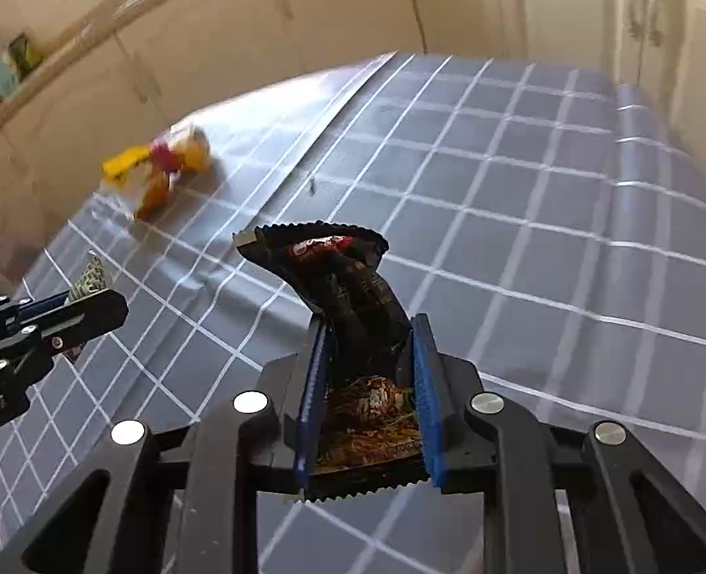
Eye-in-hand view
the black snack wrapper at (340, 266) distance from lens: 11.8 cm.
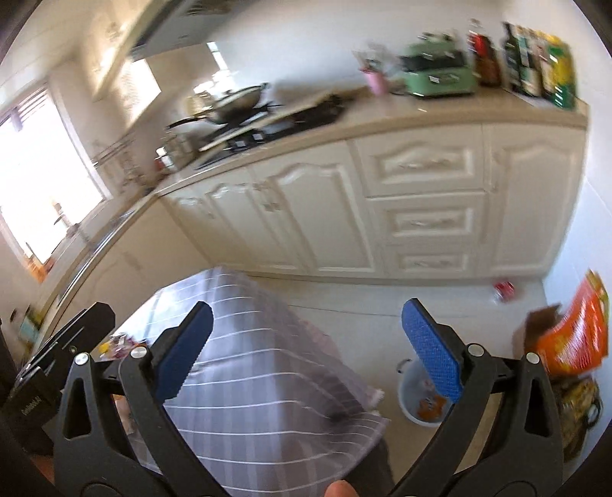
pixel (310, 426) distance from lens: 21.6 cm.
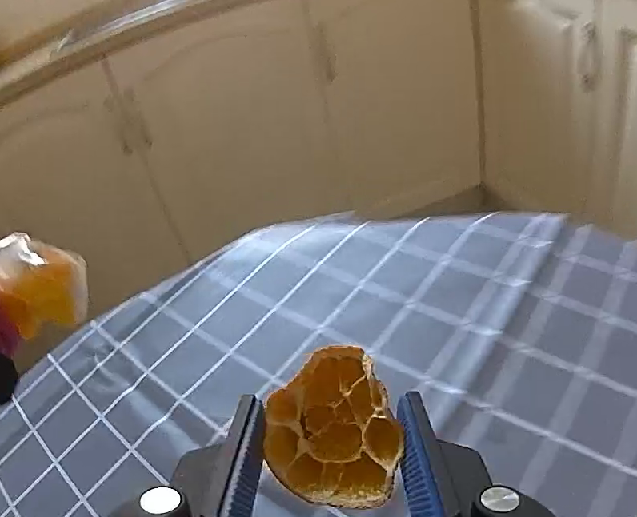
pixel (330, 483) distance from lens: 10.6 cm.
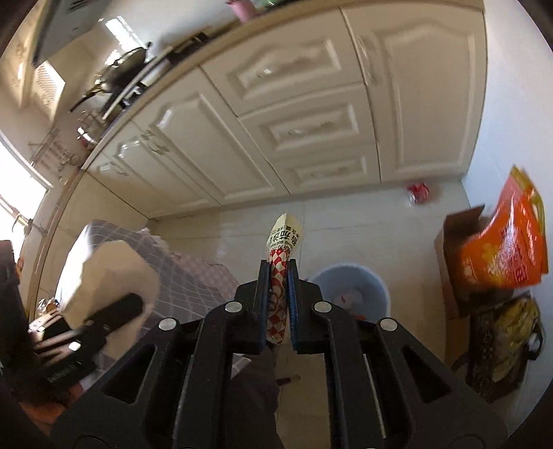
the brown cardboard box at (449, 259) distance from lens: 50.2 cm.
